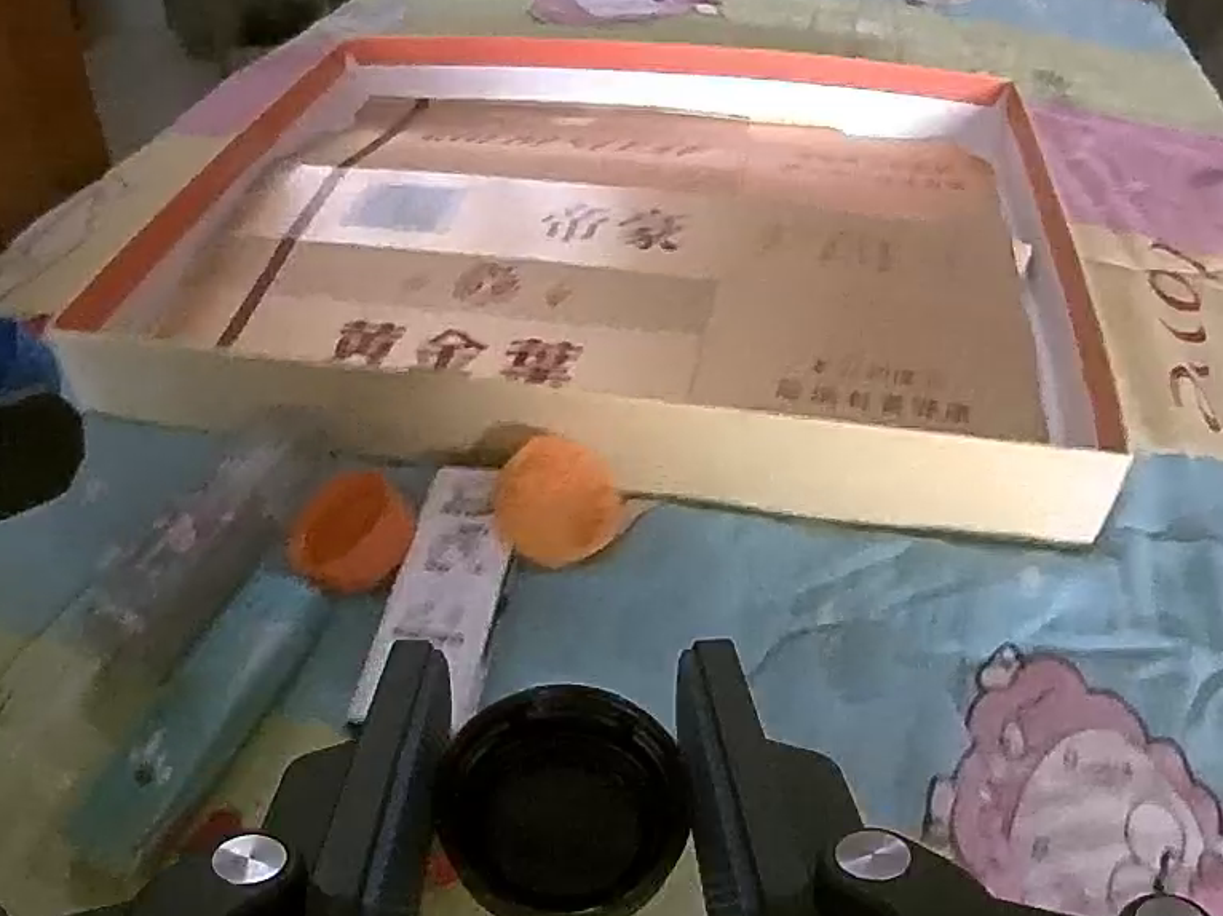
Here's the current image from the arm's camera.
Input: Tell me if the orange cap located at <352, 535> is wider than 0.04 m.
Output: No.
